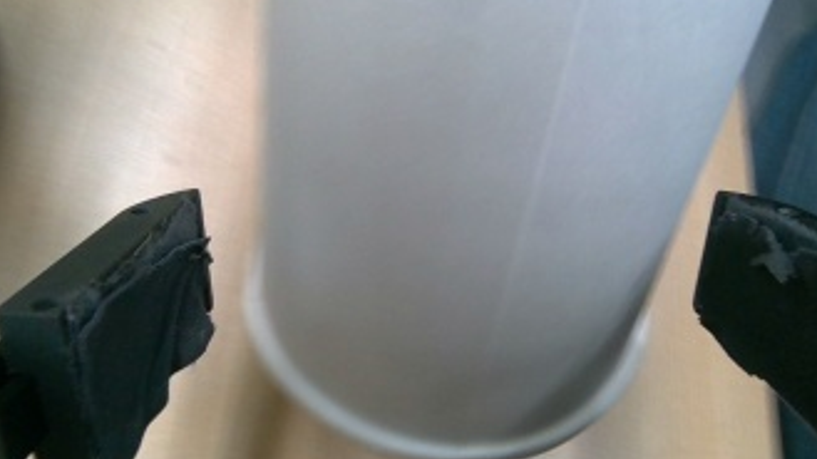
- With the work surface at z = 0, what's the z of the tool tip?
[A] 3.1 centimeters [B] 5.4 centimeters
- B
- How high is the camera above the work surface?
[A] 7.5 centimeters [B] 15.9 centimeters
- B
